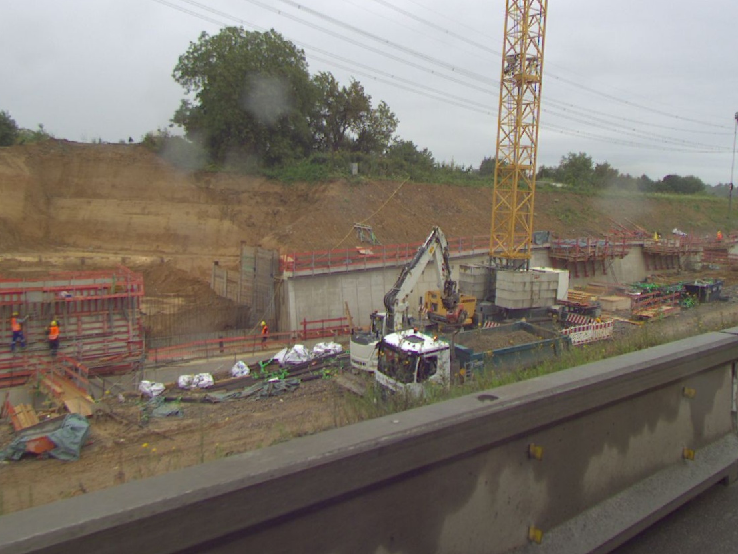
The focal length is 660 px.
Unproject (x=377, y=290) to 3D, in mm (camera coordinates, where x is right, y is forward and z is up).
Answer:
(562, 46721, -877)

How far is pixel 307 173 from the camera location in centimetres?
6098

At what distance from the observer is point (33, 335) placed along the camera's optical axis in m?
31.7

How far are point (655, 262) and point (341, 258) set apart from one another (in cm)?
4597

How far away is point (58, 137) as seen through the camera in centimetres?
6093

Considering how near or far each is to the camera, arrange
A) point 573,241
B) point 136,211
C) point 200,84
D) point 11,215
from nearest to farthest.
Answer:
point 11,215, point 136,211, point 573,241, point 200,84

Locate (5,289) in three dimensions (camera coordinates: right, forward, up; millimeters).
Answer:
(-16924, 29960, -599)

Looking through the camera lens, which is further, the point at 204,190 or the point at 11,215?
the point at 204,190

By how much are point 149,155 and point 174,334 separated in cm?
2509

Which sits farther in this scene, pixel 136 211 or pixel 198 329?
pixel 136 211

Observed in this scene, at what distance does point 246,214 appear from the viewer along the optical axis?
189 feet

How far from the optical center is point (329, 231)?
49798 millimetres

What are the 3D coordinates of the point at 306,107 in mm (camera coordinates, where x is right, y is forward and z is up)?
(-7009, 72803, 18289)

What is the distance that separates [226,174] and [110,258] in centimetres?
1505

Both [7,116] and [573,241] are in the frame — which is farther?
[7,116]

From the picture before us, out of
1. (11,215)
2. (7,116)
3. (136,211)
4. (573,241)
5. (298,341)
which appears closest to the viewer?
(298,341)

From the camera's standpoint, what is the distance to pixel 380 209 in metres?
56.9

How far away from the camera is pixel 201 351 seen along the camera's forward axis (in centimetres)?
3831

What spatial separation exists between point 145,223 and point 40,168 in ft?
37.1

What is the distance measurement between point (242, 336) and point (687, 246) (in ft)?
192

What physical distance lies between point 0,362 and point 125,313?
653cm

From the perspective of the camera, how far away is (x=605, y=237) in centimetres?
6816

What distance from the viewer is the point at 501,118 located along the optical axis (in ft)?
126
